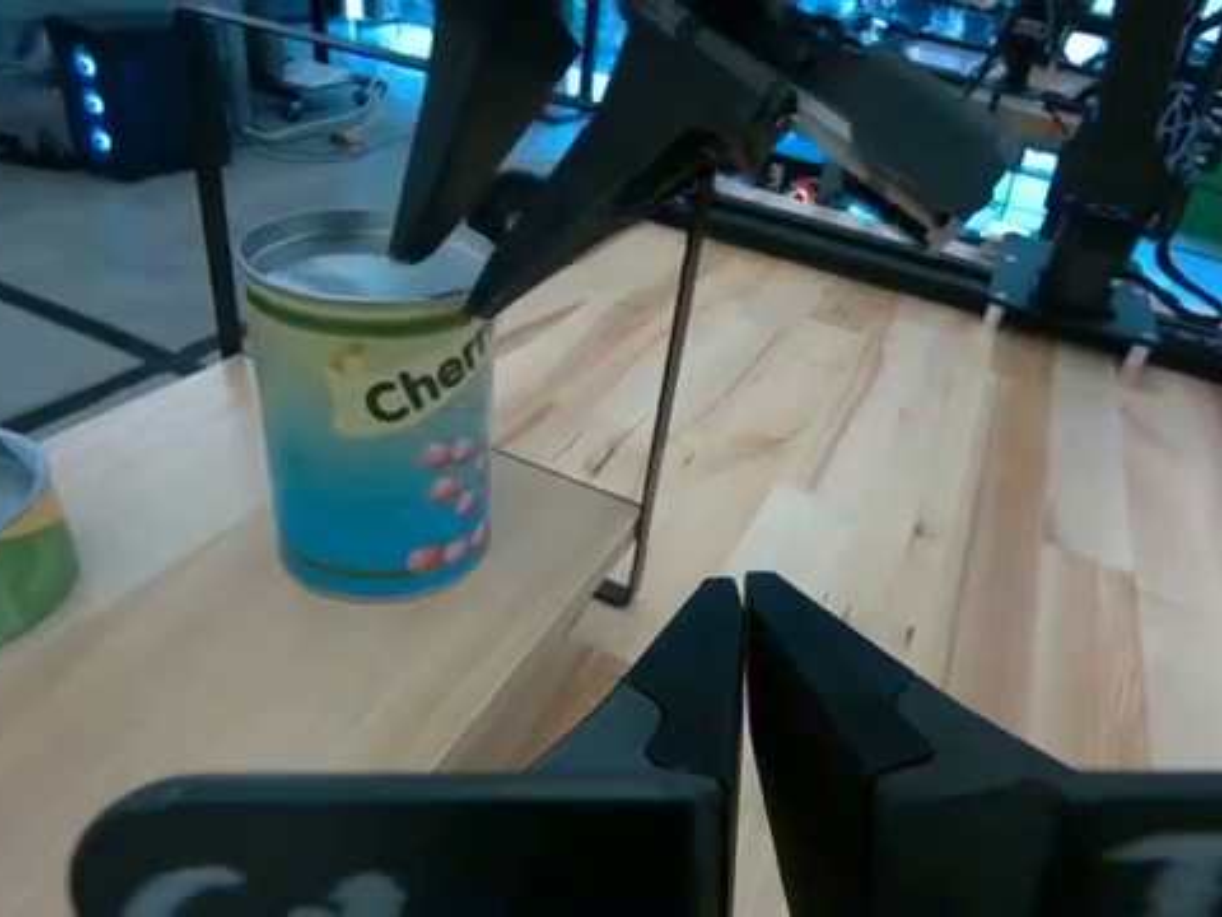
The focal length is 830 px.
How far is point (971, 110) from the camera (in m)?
0.160
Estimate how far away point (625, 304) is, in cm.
57.1
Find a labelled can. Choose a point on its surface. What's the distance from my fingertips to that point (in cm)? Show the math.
Where the fingertips would meet: pixel (739, 611), depth ≈ 11.0 cm
Labelled can: pixel (375, 355), depth ≈ 20.7 cm
Forward = object depth − fingertip depth = 20.7 − 11.0 = 9.7 cm
Right of the fingertips ≈ -8.2 cm
Down from the fingertips ≈ -4.7 cm
Total distance = √(forward² + right² + down²) = √(9.7² + (-8.2)² + (-4.7)²) = 13.5 cm
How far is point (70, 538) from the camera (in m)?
0.236
